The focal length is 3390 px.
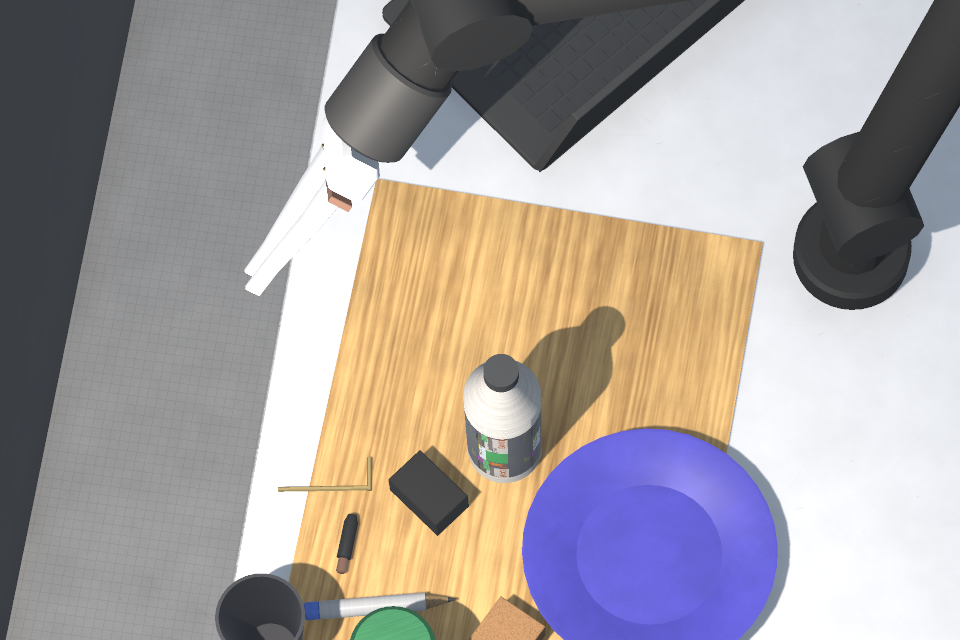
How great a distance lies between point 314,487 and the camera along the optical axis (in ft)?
9.937

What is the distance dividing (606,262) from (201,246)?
91.7 cm

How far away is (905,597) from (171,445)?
111.1 cm

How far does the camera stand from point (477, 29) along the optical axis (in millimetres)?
2528

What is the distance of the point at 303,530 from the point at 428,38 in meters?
0.631

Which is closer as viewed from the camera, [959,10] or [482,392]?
[959,10]

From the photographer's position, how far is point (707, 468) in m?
3.017

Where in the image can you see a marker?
(370, 605)

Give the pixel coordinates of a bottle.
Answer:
[503, 419]

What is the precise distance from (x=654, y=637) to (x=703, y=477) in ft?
0.503

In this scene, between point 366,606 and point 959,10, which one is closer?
point 959,10

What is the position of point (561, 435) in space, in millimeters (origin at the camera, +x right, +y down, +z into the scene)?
(73, 104, 3045)

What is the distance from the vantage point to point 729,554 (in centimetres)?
299.5

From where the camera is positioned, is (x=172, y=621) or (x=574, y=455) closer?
(x=574, y=455)

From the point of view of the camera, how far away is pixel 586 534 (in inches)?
118.38

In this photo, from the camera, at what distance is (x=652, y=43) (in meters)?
3.174

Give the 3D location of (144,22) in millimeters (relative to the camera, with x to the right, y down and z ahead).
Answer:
(-397, -352, 4017)

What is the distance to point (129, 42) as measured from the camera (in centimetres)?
400.8

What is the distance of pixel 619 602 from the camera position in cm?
298.4
